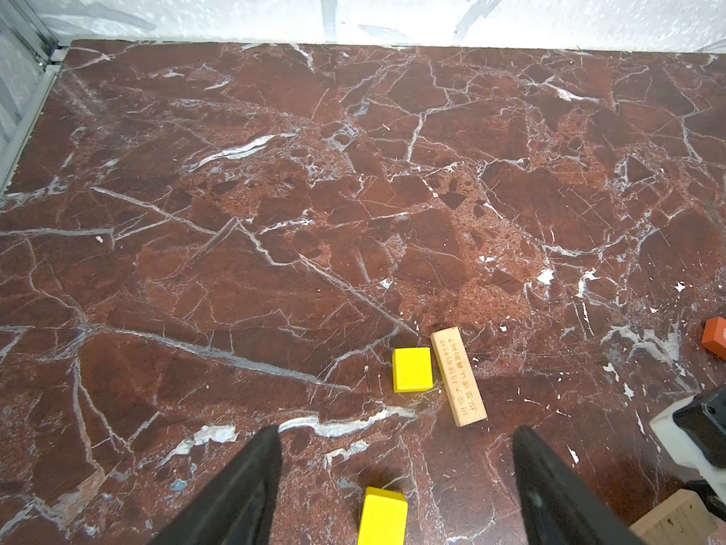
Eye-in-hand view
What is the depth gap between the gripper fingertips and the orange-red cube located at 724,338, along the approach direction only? 181 millimeters
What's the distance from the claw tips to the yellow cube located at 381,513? 158 millimeters
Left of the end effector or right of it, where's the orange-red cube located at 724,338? Right
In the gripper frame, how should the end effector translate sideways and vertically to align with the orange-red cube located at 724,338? Right 329 millimeters, down 106 millimeters
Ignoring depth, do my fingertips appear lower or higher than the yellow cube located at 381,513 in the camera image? Higher
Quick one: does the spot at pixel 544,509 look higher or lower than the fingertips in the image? Lower
